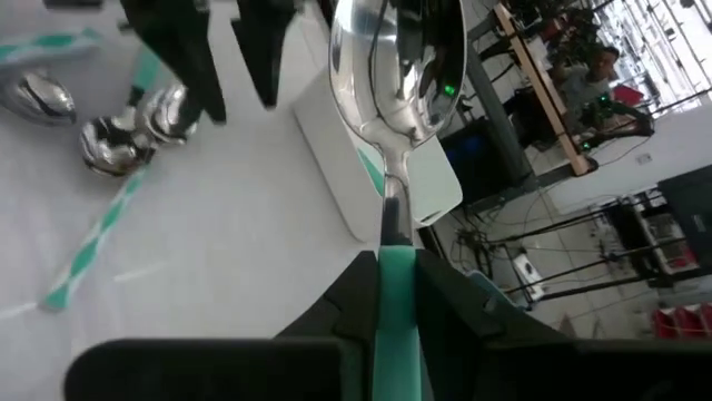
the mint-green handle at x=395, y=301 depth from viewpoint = 0.09m
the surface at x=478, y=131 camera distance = 2.36m
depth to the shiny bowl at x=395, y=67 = 0.11m
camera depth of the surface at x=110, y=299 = 0.21m
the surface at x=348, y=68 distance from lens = 0.11m
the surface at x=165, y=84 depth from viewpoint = 0.29m
